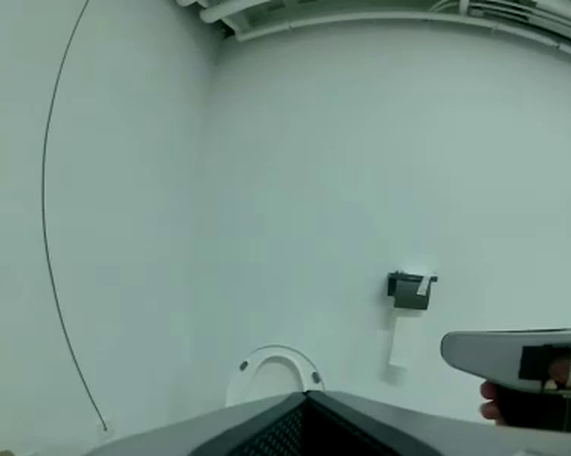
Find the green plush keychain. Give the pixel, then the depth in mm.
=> Green plush keychain not found.
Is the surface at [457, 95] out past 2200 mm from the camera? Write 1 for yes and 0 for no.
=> 0
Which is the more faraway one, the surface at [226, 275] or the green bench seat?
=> Not in this picture.
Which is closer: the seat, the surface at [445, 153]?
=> seat
